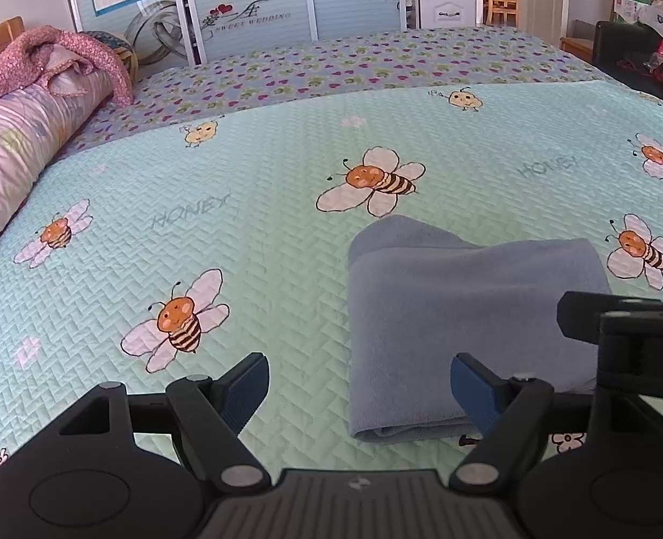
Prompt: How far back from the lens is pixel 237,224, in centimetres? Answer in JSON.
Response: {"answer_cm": 52.1}

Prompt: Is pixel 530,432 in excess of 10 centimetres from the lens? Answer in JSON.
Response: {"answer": false}

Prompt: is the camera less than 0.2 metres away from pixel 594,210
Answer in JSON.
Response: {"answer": false}

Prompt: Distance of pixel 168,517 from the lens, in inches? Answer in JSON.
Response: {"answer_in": 1.9}

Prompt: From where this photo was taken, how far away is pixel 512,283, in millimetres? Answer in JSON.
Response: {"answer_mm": 317}

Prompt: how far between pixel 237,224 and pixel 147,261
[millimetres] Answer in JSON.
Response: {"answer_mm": 132}

